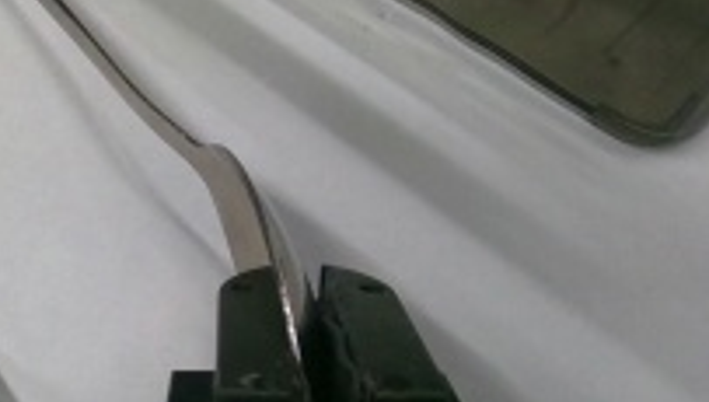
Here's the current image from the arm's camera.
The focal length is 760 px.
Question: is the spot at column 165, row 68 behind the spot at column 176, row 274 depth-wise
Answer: Yep.

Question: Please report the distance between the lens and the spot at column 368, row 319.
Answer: 8.5 centimetres.

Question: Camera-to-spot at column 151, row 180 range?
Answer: 12.4 centimetres.

